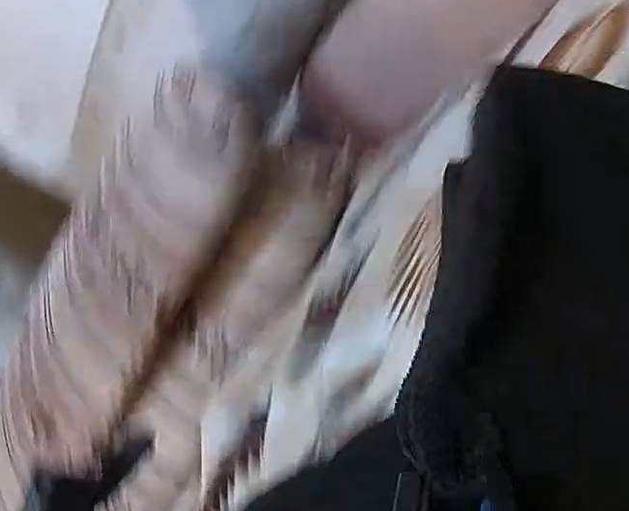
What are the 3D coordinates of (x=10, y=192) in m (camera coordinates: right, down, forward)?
(-0.831, -0.188, 1.468)

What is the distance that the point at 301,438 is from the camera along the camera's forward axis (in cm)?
46.5

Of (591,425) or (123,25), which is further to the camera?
(123,25)

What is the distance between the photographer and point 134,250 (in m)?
0.682

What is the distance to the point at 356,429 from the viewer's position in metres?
0.394

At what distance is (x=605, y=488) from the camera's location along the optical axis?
0.326ft

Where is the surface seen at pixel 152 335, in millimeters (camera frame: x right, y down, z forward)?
(-195, 89, 688)

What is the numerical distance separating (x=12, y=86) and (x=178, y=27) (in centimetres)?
58.0

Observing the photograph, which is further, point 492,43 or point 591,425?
point 492,43

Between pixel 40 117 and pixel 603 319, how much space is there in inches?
63.64

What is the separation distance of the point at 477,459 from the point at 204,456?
1.781 ft

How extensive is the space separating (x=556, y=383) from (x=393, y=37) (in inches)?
26.12

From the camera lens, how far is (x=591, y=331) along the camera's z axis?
0.399 feet

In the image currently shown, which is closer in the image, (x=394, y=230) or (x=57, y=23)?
(x=394, y=230)

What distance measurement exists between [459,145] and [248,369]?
0.332 metres

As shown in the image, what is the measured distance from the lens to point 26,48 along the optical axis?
1.286 metres

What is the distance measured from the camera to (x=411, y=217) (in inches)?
20.42

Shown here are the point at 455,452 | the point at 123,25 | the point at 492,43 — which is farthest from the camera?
the point at 123,25

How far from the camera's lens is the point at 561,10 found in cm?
49.4

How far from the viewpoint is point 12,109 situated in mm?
1457

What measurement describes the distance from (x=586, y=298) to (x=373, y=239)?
1.456 feet

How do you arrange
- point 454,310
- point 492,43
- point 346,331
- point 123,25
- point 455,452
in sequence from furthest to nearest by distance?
point 123,25 → point 492,43 → point 346,331 → point 454,310 → point 455,452

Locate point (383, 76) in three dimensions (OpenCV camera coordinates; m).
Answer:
(0.081, -0.233, 0.749)
